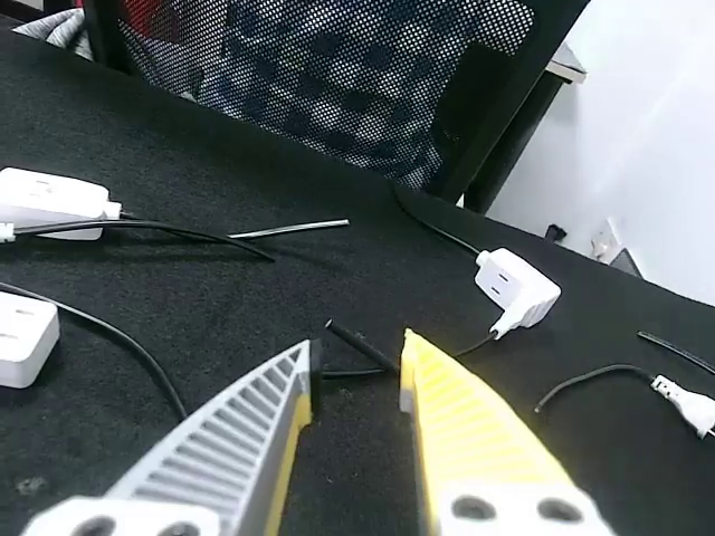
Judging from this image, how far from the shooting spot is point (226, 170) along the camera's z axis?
34.5 centimetres

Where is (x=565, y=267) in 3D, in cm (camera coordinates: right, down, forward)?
(17.1, 0.4, 39.7)

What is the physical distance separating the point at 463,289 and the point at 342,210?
99 millimetres

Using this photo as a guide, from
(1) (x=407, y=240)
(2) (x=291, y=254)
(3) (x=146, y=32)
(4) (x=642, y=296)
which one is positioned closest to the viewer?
(2) (x=291, y=254)

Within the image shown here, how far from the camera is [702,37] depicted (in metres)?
1.261

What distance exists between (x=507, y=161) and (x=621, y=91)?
35.1 cm

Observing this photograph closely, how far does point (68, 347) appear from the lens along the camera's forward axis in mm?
206

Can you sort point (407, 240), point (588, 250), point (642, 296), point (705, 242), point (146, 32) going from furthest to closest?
point (588, 250)
point (705, 242)
point (146, 32)
point (642, 296)
point (407, 240)

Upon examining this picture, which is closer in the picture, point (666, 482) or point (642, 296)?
point (666, 482)

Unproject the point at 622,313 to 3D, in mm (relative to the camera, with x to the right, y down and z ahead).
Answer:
(202, 38, 373)

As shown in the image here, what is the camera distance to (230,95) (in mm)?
471

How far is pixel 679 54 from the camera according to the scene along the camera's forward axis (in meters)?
1.317

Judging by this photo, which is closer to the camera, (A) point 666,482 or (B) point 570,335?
(A) point 666,482

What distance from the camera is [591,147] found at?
151.1 cm

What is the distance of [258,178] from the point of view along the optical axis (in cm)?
35.1

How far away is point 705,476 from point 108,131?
0.409 meters

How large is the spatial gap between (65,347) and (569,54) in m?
1.556

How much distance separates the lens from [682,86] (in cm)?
131.3

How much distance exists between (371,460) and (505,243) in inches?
9.30

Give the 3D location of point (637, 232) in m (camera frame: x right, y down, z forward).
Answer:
(0.763, -0.076, 1.336)

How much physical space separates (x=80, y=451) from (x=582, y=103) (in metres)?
1.610

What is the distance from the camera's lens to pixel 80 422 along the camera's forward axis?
18.5 centimetres
